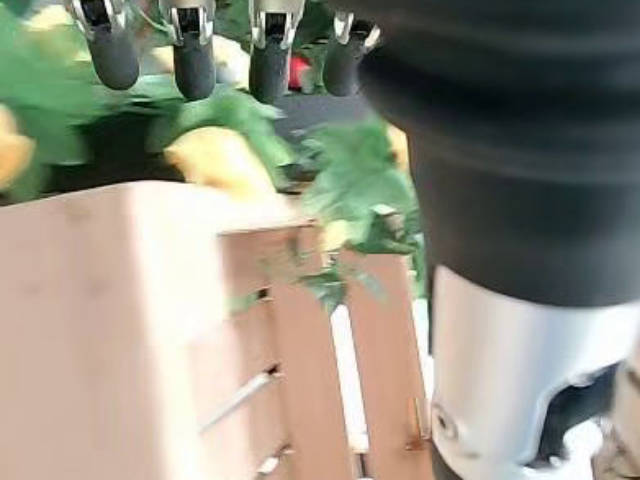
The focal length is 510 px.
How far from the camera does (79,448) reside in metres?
0.099

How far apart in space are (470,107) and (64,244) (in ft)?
0.269

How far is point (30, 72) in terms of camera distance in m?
0.125

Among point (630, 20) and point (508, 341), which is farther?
point (508, 341)

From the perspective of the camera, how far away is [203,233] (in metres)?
0.126

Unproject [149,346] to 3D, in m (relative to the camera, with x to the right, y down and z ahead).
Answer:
(-0.033, 0.020, 0.095)

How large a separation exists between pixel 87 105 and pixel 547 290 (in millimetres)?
120

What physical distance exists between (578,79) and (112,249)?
8.1 centimetres

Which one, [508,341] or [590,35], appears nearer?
[590,35]

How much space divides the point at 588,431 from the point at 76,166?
0.412 ft

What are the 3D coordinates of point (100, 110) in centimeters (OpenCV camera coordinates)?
(-6.0, -3.6, 13.5)

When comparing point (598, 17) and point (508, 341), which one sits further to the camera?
point (508, 341)

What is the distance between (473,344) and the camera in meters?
0.072

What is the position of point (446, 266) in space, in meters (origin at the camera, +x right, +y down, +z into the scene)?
(0.016, 0.003, 0.070)

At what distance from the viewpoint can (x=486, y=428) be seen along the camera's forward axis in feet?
0.258

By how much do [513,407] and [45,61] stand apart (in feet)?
0.430

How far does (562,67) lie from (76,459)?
106mm

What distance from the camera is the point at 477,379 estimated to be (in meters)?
0.075

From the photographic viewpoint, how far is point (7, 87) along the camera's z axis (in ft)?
0.404

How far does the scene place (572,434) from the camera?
77 mm

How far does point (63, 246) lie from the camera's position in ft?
0.328
